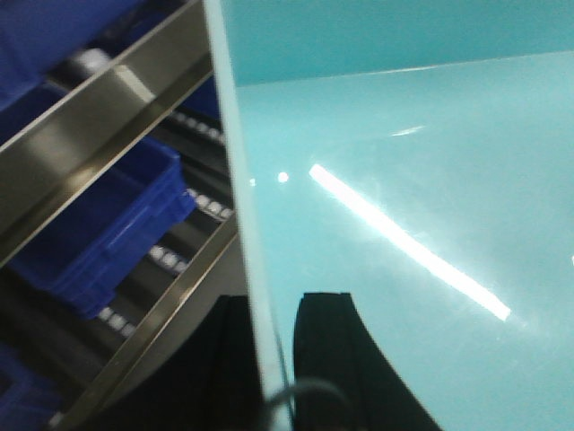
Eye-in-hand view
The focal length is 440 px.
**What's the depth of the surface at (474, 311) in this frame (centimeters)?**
I'd say 19.4cm.

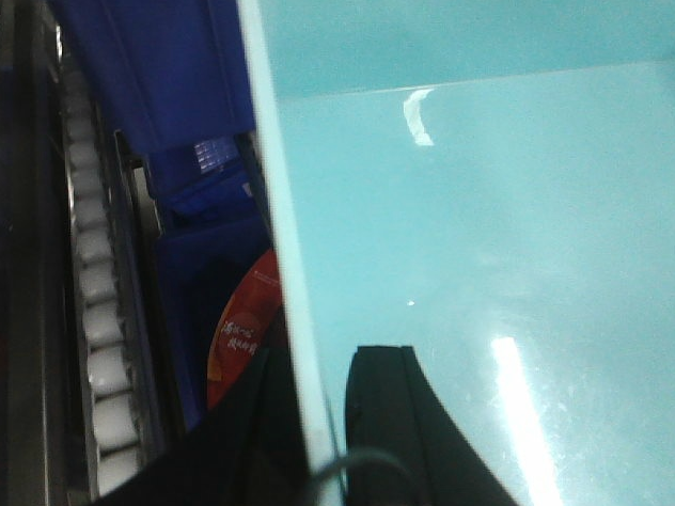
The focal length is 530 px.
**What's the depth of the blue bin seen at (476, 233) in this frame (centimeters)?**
I'd say 21.3cm.

